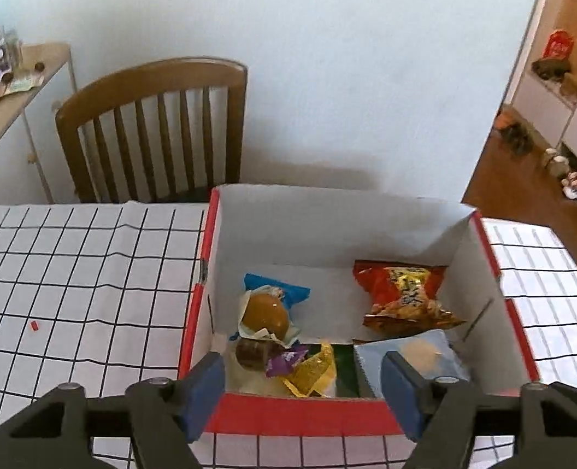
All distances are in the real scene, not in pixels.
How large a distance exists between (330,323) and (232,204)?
15.9cm

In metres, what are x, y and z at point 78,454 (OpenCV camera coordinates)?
(-0.039, 0.039, 0.059)

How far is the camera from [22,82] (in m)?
0.753

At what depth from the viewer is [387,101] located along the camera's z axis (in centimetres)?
114.1

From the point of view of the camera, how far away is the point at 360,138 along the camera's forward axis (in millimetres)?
1228

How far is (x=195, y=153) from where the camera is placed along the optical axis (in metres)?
1.033

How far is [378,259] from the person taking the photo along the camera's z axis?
46.3 centimetres

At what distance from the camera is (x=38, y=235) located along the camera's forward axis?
1.563 ft

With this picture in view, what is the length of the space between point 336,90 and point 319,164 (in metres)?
0.262

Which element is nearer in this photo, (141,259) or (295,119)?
(141,259)

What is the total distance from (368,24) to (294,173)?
52.9 cm

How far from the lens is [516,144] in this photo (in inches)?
92.60

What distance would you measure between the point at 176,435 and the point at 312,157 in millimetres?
1233

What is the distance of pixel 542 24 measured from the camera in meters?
2.236

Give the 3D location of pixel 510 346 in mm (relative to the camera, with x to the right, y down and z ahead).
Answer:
(197, 97, 315)

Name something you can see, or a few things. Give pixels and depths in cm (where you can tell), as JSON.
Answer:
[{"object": "wooden chair", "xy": [155, 128], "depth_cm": 93.9}, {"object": "red-orange chip bag", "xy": [404, 298], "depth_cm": 37.9}, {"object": "small red scrap", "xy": [34, 327], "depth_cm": 37.7}, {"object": "pale blue packet", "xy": [417, 358]}, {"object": "round brown snack", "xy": [267, 309], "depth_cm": 34.9}]

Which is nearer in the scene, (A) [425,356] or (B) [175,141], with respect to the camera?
(A) [425,356]

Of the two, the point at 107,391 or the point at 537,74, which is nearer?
the point at 107,391
